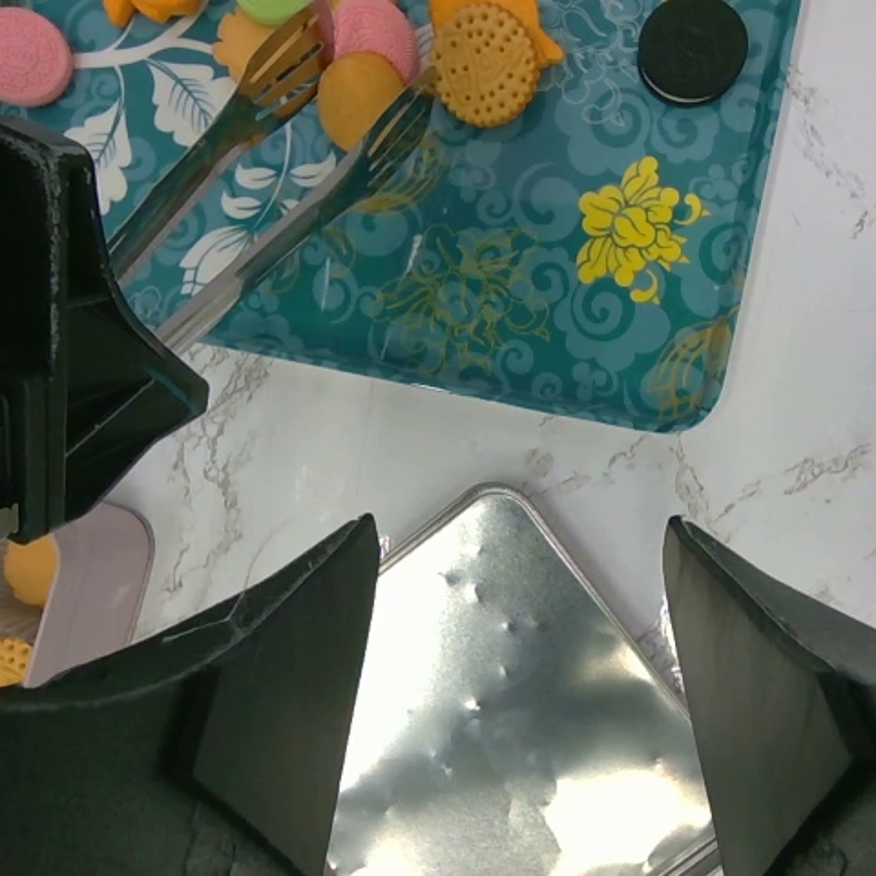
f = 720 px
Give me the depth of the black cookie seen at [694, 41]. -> 11.9 in
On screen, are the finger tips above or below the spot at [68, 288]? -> below
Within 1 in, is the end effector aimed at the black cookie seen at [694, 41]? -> no
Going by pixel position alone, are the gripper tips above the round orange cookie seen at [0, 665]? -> yes
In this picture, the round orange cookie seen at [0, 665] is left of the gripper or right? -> left
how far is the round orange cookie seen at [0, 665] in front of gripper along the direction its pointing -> 2.0 in
